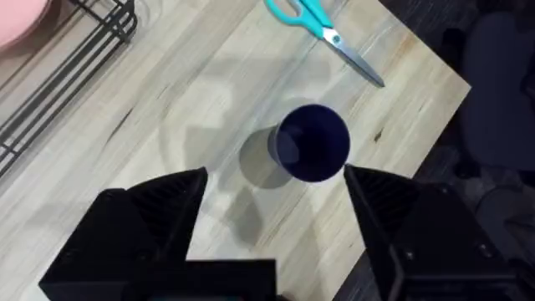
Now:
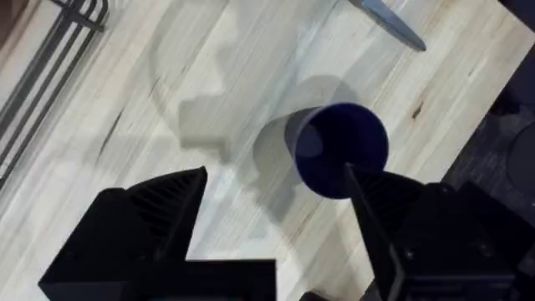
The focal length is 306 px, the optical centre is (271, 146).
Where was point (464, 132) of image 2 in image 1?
[417, 157]
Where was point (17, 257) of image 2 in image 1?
[9, 232]
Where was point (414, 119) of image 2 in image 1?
[375, 141]
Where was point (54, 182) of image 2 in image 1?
[61, 164]
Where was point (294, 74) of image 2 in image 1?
[279, 95]
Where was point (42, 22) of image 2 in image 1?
[81, 31]
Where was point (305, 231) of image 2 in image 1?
[279, 232]
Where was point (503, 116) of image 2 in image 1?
[467, 179]
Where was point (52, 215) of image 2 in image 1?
[52, 194]
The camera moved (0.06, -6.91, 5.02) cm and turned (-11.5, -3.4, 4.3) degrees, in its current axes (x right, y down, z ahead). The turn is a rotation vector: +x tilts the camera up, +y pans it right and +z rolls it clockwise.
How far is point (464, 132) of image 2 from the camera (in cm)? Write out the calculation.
Same point in image 1: (417, 157)
Lens distortion: small
Corrected for the turn = (417, 157) rotated by (11.5, 3.4, -4.3) degrees = (441, 82)
Shift in y = 82 − 132 = -50 px
Pixels from centre = 82 − 146 = -64 px
Depth = (focal length × move down − pixels from centre × move ahead) / shift = (306 × (-6.91) − (-64) × 5.02) / (-50) = (-2114.46 − (-321.28)) / (-50) = -1793.18 / (-50) = 35.9 cm
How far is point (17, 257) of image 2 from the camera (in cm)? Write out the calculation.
Same point in image 1: (9, 232)
Lens distortion: small
Corrected for the turn = (9, 232) rotated by (11.5, 3.4, -4.3) degrees = (53, 183)
Shift in y = 183 − 257 = -74 px
Pixels from centre = 183 − 146 = 37 px
Depth = (focal length × move down − pixels from centre × move ahead) / shift = (306 × (-6.91) − 37 × 5.02) / (-74) = (-2114.46 − 185.74) / (-74) = -2300.2 / (-74) = 31.1 cm
